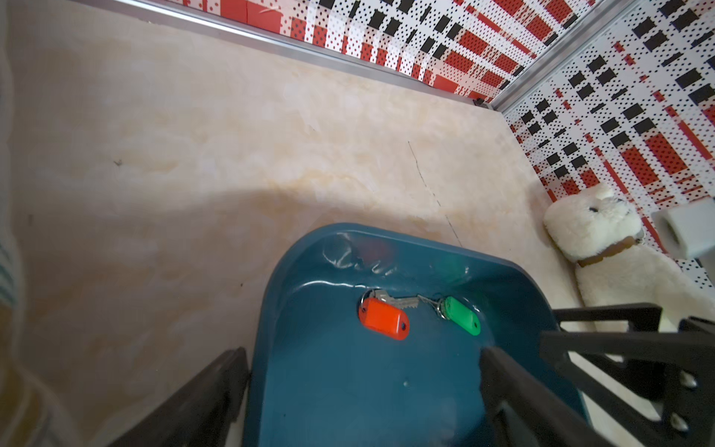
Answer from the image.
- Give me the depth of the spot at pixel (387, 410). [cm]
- 17.9 centimetres
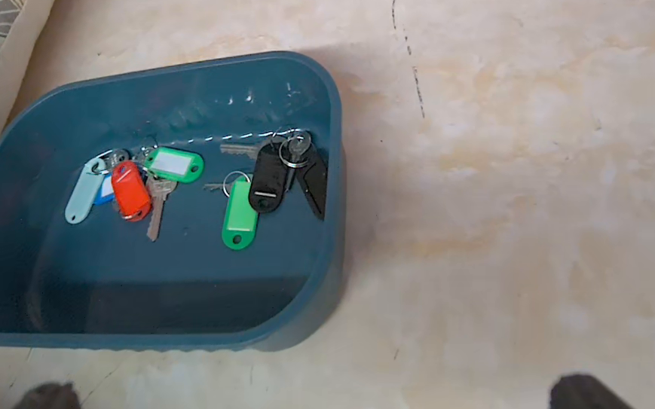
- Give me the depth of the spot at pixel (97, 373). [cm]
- 32.4 centimetres
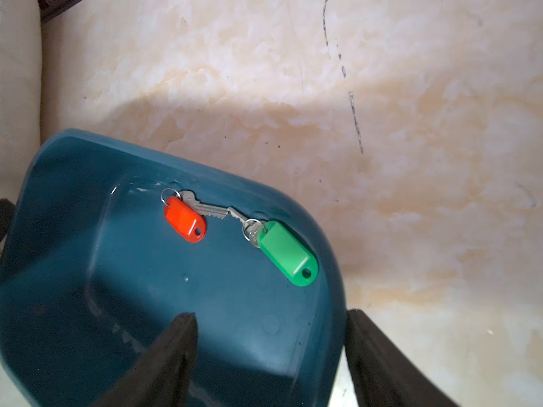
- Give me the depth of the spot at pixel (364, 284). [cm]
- 14.6 centimetres
